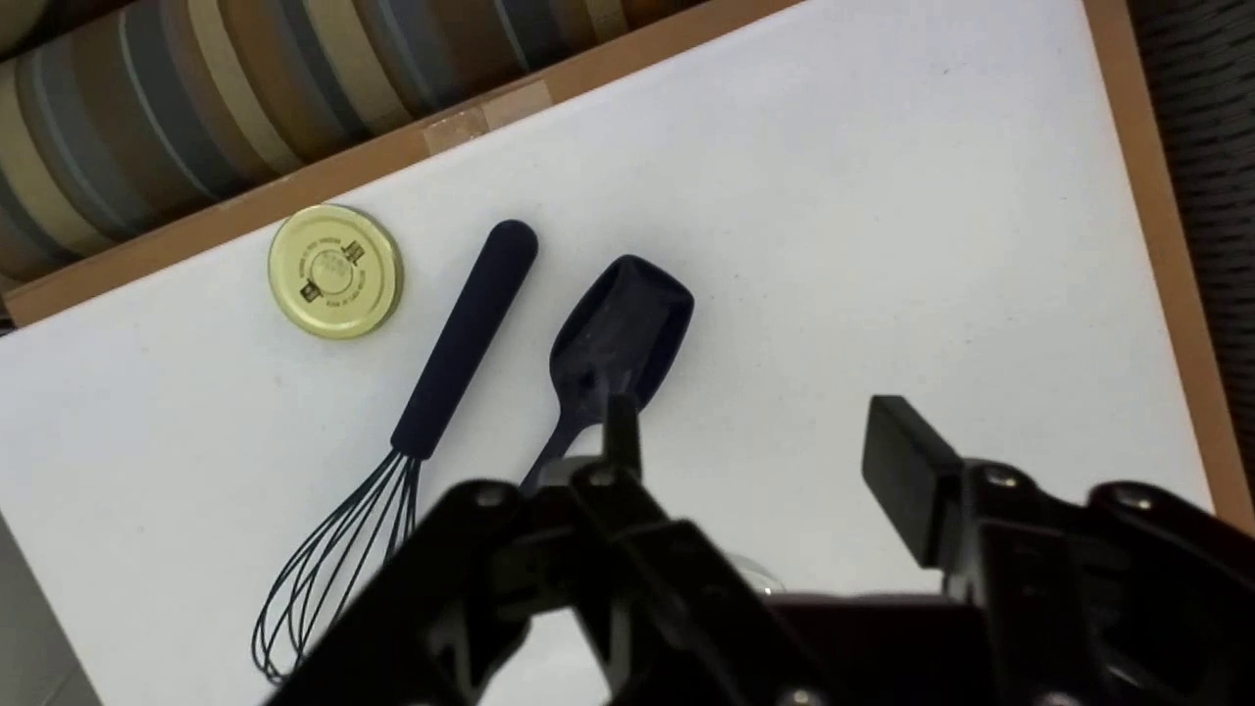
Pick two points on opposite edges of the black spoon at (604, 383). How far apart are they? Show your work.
Actual span ≈ 5.3 cm
Opposite edges: (551, 352), (644, 407)
Span in pixels = √((644 − 551)² + (407 − 352)²) = 108 px
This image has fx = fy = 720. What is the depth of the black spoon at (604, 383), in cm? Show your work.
Depth = focal length × actual span / span in pixels = 720 × 5.3 / 108 = 35.3 cm
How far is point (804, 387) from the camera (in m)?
0.36
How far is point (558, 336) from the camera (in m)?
0.35
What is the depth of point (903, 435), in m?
0.15
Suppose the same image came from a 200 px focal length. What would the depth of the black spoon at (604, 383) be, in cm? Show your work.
Depth = focal length × actual span / span in pixels = 200 × 5.3 / 108 = 9.8 cm
